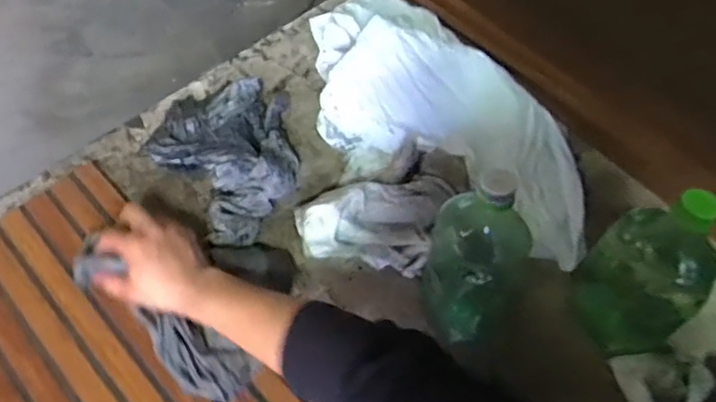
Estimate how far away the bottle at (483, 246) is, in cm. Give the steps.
Opposite edges: (508, 171), (443, 341)
True size ≈ 16.7 cm
Size in the image = √((508 − 443)² + (341 − 171)²) = 182 px
Focal length ≈ 590 px
Distance from the camera = focal length × true size ÷ size in the image = 590 × 16.7 ÷ 182 = 54.1 cm
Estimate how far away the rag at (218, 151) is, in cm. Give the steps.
Opposite edges: (239, 78), (239, 245)
True size ≈ 19.6 cm
Size in the image = 245 − 78 = 167 px
Distance from the camera = focal length × true size ÷ size in the image = 590 × 19.6 ÷ 167 = 69.2 cm
